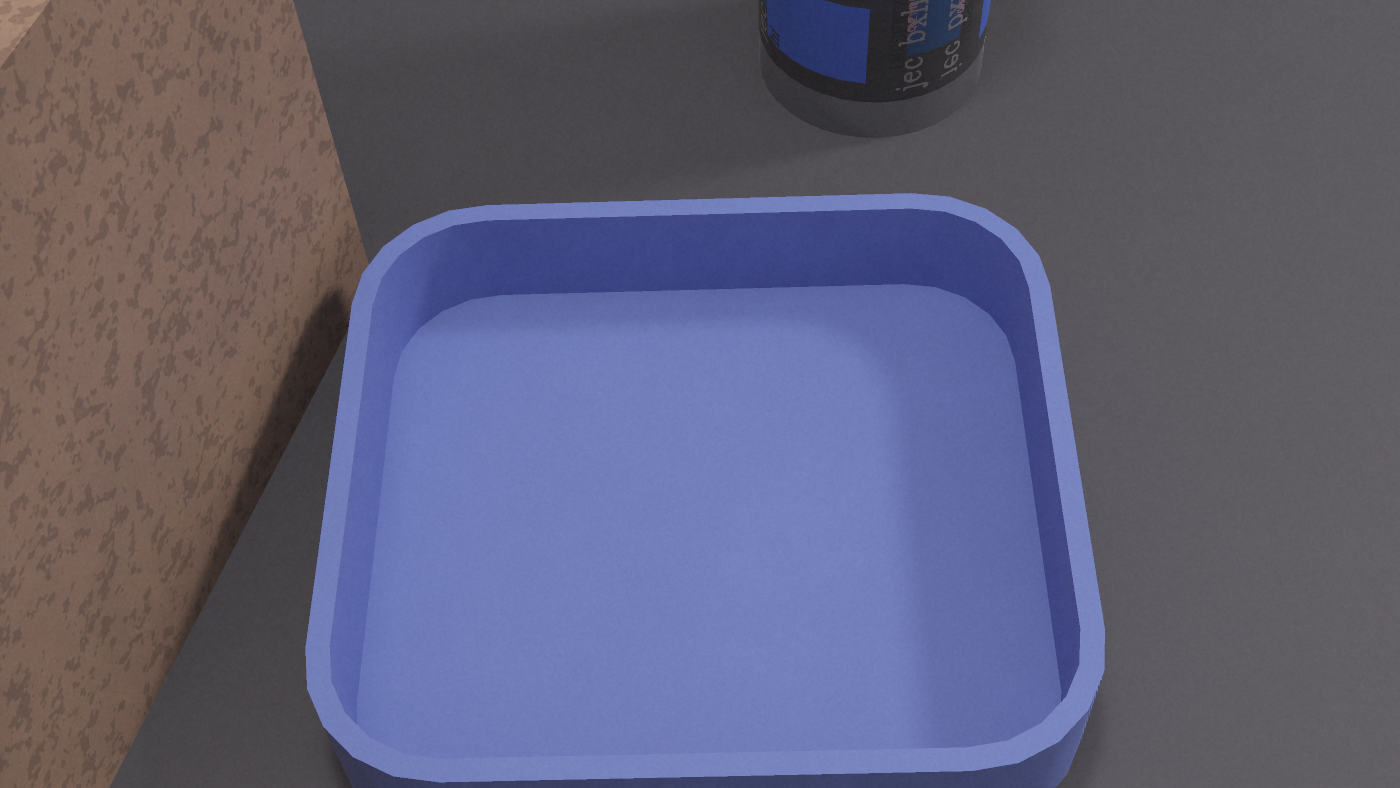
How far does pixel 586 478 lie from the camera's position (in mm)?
462

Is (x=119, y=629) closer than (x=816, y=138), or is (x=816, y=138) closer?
(x=119, y=629)

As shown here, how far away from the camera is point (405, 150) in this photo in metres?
0.537

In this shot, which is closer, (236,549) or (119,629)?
(119,629)

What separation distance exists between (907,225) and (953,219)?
13 mm

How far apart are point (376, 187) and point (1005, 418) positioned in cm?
19.9

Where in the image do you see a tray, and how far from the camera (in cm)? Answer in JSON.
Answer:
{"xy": [705, 503], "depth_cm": 45.7}

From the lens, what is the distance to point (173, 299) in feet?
1.306

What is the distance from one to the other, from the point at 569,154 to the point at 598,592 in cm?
15.3

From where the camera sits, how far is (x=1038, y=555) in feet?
1.459

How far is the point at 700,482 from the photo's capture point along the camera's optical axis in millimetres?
461

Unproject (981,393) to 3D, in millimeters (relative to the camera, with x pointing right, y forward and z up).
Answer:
(75, 474, 0)

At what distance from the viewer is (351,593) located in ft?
1.392

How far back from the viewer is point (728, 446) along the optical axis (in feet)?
1.531

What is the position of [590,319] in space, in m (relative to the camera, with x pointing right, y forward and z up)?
(-0.031, 0.493, 0.021)

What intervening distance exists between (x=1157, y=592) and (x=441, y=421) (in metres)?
0.191

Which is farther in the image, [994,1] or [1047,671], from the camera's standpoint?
[994,1]

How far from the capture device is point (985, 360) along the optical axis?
480 millimetres
